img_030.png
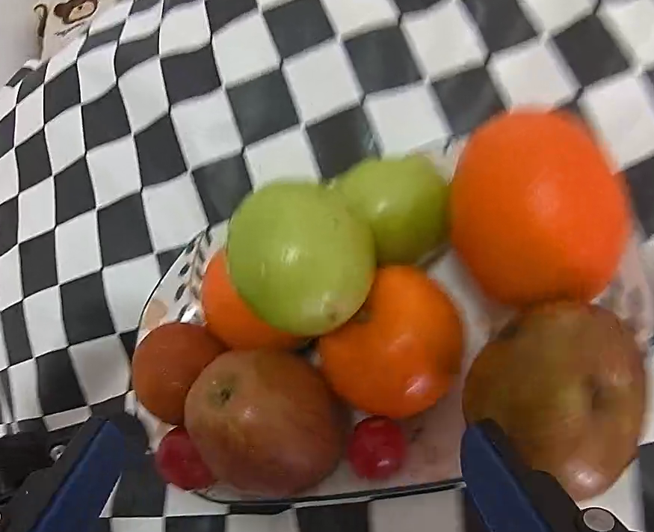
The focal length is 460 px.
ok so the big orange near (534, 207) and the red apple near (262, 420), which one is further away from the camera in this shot the red apple
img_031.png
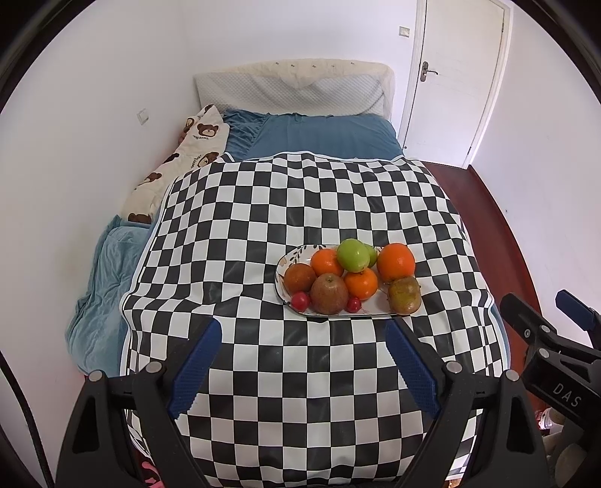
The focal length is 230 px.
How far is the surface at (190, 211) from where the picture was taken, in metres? 0.494 m
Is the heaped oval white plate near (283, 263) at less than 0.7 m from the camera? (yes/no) yes
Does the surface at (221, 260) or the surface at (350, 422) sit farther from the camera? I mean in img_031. the surface at (221, 260)
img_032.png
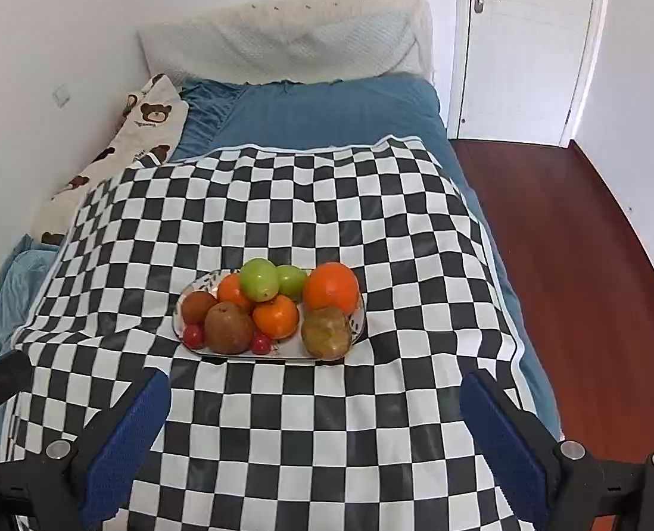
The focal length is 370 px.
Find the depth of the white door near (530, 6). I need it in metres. 1.397 m
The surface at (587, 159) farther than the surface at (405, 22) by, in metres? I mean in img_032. 0.390 m
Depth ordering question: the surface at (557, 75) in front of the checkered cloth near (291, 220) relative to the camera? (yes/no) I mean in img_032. no
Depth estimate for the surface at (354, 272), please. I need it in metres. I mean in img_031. 0.387 m
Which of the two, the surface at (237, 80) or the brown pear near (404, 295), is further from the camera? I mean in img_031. the surface at (237, 80)
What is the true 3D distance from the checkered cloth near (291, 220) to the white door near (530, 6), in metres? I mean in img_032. 1.951 m
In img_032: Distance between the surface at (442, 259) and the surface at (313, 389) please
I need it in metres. 0.269 m
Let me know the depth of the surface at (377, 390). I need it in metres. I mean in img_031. 0.320 m
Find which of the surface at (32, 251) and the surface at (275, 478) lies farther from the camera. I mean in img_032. the surface at (32, 251)
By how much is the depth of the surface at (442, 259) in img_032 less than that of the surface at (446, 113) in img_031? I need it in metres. 0.969 m
